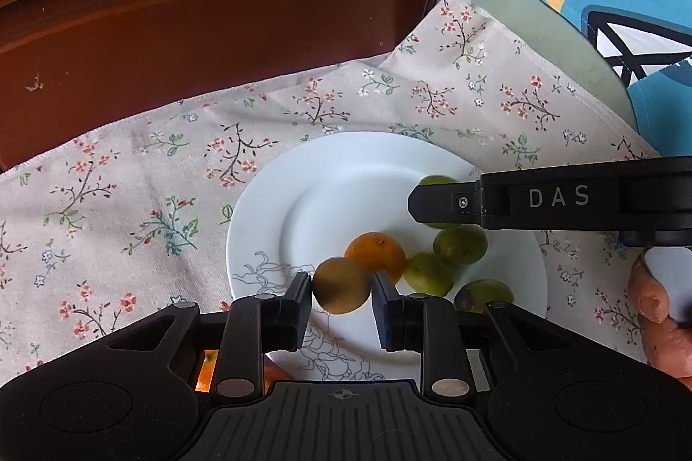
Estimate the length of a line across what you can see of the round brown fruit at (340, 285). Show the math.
Actual span ≈ 2.5 cm
Opposite edges: (336, 314), (345, 257)
Span in pixels = √((345 - 336)² + (314 - 257)²) = 58 px
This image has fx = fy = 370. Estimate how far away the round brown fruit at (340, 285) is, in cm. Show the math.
Depth = focal length × actual span / span in pixels = 370 × 2.5 / 58 = 15.9 cm
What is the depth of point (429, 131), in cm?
30.9
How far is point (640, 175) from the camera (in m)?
0.071
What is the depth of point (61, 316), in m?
0.159
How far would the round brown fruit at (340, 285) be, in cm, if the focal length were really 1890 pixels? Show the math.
Depth = focal length × actual span / span in pixels = 1890 × 2.5 / 58 = 81.5 cm
